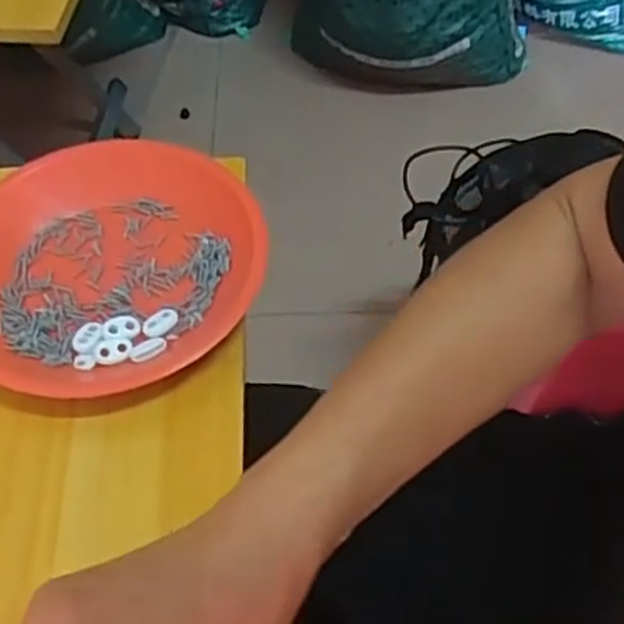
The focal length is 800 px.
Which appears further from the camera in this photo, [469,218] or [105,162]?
[469,218]

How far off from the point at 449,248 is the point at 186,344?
1.253 ft

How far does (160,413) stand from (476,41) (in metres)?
0.95

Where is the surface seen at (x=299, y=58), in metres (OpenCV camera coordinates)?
(-0.021, -0.414, 1.300)

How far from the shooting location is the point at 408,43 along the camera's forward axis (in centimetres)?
118.5

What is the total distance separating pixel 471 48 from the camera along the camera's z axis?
121.7 cm

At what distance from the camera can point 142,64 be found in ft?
3.96

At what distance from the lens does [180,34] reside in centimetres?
139.8

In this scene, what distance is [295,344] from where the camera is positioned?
3.339ft

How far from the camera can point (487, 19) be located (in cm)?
120.2

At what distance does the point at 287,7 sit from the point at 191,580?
4.373ft

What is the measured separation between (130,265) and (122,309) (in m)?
0.03

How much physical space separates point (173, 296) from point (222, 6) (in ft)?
3.27

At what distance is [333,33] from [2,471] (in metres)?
0.94

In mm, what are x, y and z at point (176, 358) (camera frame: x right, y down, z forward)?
(-78, 27, 455)

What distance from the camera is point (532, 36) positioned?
4.328 feet

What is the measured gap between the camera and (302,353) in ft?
3.34

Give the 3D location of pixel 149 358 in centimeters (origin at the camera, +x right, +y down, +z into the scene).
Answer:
(-9.5, 2.7, 46.4)

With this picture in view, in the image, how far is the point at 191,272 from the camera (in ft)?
1.65
